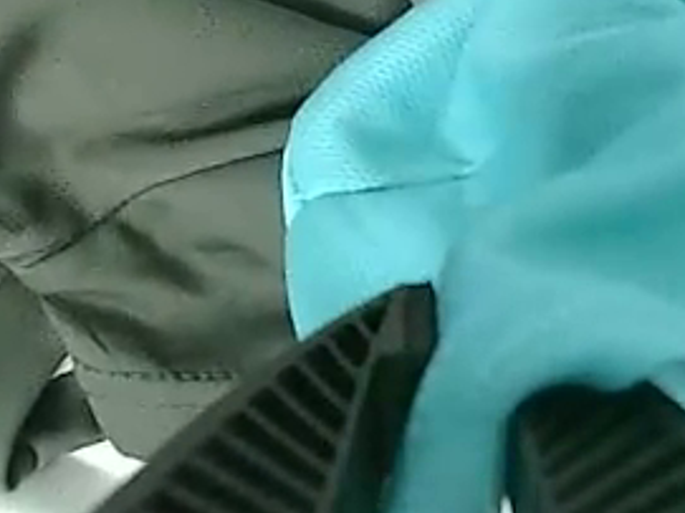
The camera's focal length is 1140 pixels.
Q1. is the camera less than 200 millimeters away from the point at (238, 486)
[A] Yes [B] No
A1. [A]

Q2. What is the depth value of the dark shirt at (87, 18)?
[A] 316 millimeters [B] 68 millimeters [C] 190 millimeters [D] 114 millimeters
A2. [C]

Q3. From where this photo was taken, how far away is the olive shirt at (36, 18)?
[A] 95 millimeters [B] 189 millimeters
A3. [B]

